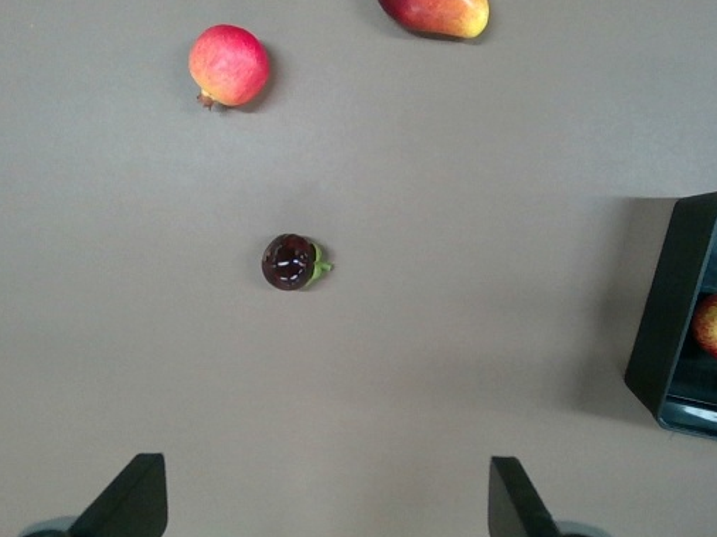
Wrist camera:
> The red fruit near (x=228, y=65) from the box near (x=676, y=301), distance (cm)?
approximately 50 centimeters
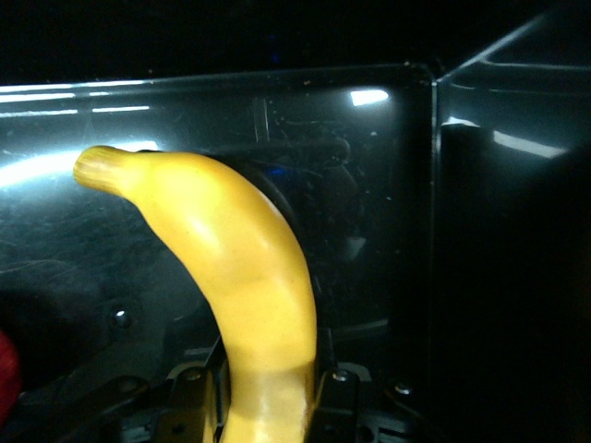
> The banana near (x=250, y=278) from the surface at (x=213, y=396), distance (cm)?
approximately 4 centimeters
